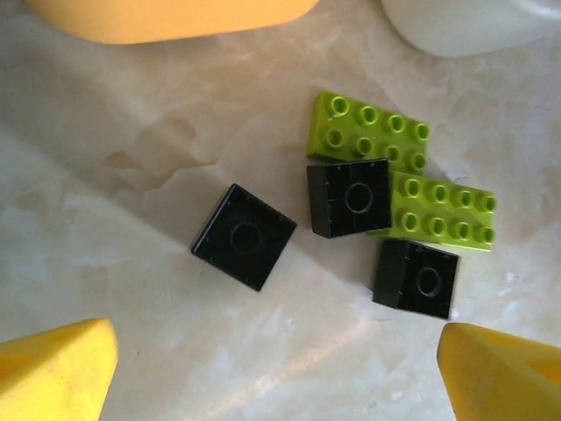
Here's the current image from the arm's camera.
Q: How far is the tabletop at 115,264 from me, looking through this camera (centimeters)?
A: about 14.1 centimeters
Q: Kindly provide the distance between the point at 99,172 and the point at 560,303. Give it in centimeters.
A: about 27.6 centimeters
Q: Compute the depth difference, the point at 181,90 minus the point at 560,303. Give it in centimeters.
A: about -6.4 centimeters
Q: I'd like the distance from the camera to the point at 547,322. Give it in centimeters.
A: about 21.3 centimeters
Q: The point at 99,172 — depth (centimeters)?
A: about 14.2 centimeters
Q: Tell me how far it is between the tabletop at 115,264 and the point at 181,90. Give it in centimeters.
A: about 8.0 centimeters
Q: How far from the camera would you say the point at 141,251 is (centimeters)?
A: about 14.5 centimeters
